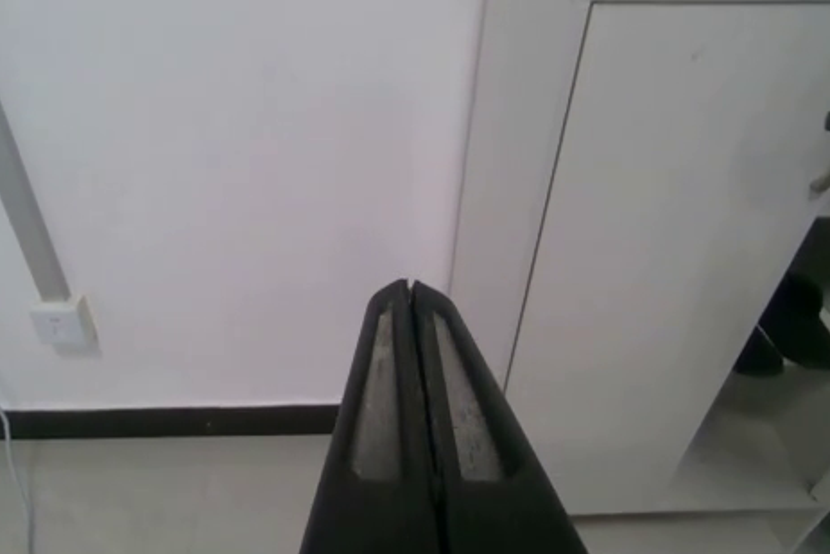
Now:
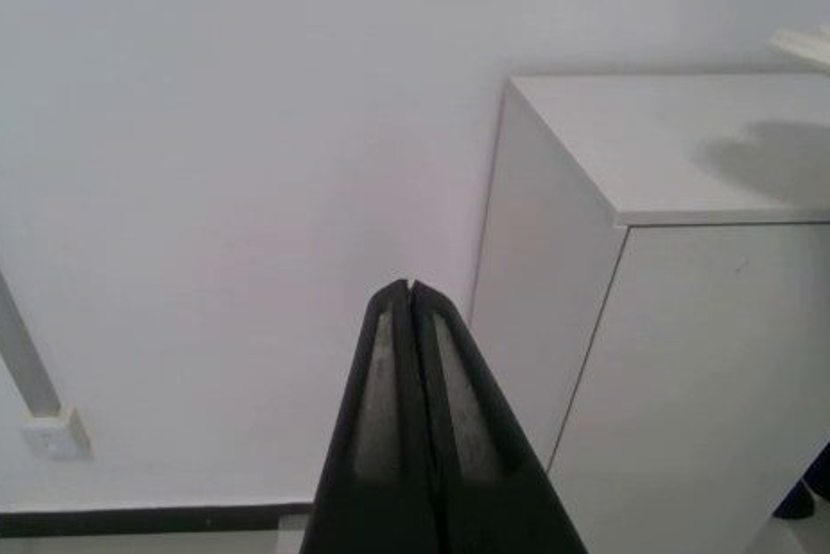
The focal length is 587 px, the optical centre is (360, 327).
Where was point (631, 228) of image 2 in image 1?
[594, 5]
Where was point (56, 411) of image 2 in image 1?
[65, 297]
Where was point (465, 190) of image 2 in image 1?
[453, 66]
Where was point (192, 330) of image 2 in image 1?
[197, 212]
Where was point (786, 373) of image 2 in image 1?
[743, 180]
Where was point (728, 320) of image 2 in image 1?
[686, 112]
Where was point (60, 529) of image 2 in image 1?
[66, 431]
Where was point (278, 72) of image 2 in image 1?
out of view
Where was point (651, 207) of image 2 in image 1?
out of view
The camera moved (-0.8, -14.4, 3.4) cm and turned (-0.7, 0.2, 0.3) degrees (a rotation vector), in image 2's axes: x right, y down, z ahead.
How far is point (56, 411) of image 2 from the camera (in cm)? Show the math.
In image 1: (65, 297)
Lens distortion: small
Without the rotation = (65, 297) rotated by (0.7, -0.2, -0.3) degrees = (62, 291)
Shift in y = 291 - 411 = -120 px
Pixels from centre = 291 - 327 = -36 px
Depth = (focal length · move down - pixels from centre · move ahead) / shift = (587 · (-14.4) - (-36) · 3.4) / (-120) = (-8452.8 - (-122.4)) / (-120) = -8330.4 / (-120) = 69.4 cm
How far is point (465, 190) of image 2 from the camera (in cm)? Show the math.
In image 1: (453, 66)
Lens distortion: small
Without the rotation = (453, 66) rotated by (0.7, -0.2, -0.3) degrees = (450, 57)
Shift in y = 57 - 190 = -133 px
Pixels from centre = 57 - 327 = -270 px
Depth = (focal length · move down - pixels from centre · move ahead) / shift = (587 · (-14.4) - (-270) · 3.4) / (-133) = (-8452.8 - (-918)) / (-133) = -7534.8 / (-133) = 56.7 cm
